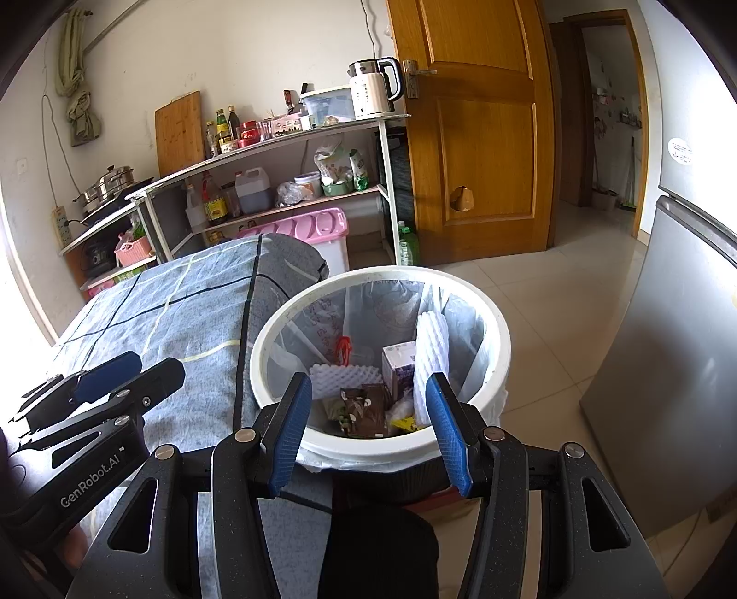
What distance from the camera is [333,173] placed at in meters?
1.19

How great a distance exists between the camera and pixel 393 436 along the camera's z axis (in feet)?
0.81

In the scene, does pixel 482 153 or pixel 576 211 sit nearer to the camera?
pixel 482 153

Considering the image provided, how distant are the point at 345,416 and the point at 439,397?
0.766ft

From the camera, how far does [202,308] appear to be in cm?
34.3

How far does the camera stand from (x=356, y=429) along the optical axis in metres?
0.26

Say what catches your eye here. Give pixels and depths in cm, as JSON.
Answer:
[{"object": "white bin", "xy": [499, 349], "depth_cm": 21.5}]

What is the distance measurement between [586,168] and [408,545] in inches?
120.27

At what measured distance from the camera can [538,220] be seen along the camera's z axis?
49.19 inches

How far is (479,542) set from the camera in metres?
0.04

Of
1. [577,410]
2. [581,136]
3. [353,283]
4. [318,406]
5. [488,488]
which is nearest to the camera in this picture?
[488,488]

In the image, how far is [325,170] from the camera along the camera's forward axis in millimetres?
1145

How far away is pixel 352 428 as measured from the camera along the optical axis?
29.5cm

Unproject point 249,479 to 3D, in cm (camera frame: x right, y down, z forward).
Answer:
(-3.1, 4.5, 6.0)

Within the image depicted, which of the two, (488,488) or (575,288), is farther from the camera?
(575,288)

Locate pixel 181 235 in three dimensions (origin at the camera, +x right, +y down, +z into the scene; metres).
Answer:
(-0.912, -0.368, 1.144)

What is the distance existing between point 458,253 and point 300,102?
1111 mm

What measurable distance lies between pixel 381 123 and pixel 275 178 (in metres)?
0.68
